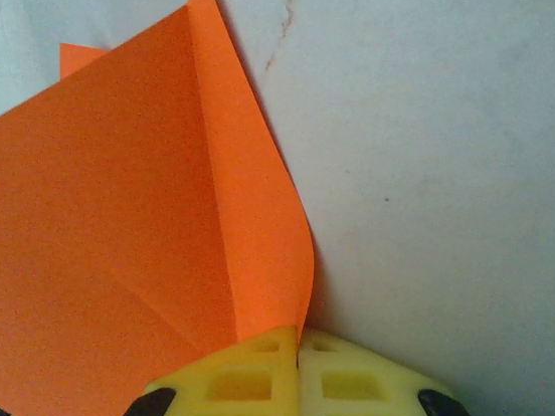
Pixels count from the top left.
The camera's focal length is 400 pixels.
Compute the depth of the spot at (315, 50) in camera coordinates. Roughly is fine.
6cm
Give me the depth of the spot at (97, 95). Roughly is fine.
9cm
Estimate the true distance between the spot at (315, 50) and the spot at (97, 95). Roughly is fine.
5cm
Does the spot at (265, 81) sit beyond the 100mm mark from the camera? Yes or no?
no
